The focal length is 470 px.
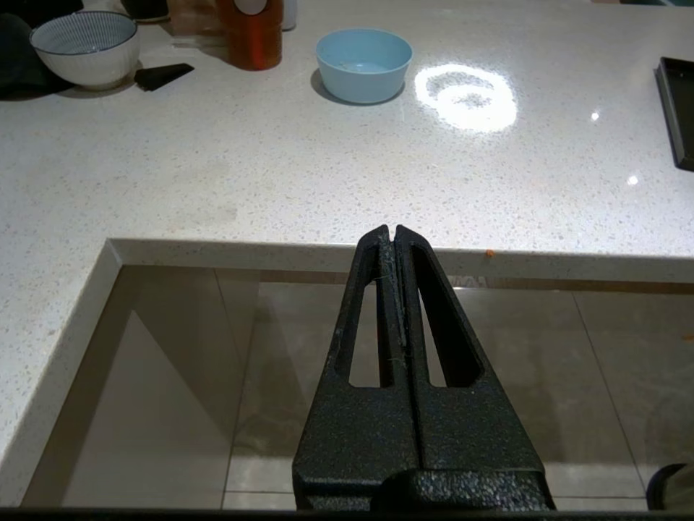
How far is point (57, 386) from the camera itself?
1.135ft

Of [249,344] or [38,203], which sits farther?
[249,344]

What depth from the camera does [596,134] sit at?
0.554 metres

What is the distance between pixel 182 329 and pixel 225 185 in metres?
0.298

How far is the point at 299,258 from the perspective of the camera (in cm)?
42.8

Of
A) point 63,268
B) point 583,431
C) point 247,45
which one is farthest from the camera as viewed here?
point 583,431

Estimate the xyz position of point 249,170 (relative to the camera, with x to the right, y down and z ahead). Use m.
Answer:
(-0.099, -0.092, 0.485)

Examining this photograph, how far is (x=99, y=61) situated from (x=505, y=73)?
1.674ft

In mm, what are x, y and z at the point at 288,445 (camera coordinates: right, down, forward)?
(-144, 455, 1156)

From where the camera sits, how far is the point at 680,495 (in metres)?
1.027

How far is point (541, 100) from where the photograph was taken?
1.976 ft

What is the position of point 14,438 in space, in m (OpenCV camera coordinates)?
(-0.213, 0.114, 0.301)

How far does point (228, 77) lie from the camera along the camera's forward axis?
0.612m

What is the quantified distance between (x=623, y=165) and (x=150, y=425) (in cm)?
62.8

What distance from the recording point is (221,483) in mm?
1005

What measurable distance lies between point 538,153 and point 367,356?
84.9 centimetres

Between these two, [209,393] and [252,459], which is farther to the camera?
[252,459]

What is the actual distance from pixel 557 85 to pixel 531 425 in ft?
2.981

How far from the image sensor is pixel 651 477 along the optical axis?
3.729 feet

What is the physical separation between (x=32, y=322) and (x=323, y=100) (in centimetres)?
39.1

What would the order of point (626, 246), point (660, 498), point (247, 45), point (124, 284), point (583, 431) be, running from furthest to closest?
point (583, 431)
point (660, 498)
point (247, 45)
point (124, 284)
point (626, 246)

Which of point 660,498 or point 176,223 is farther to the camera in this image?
point 660,498

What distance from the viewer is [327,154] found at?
1.664 feet
